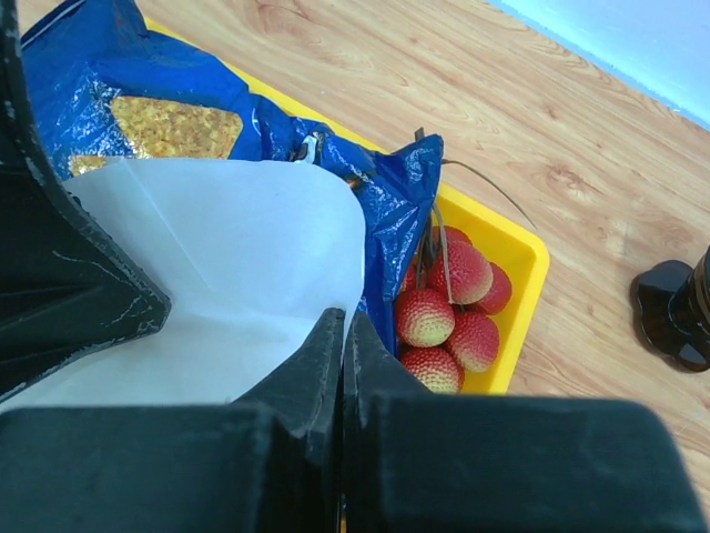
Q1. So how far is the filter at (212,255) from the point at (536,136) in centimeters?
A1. 38.6 centimetres

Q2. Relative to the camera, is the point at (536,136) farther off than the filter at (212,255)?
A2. Yes

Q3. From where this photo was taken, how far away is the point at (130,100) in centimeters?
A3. 23.3 centimetres

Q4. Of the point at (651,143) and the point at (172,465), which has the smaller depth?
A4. The point at (172,465)

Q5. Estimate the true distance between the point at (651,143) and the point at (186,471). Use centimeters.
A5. 56.2 centimetres

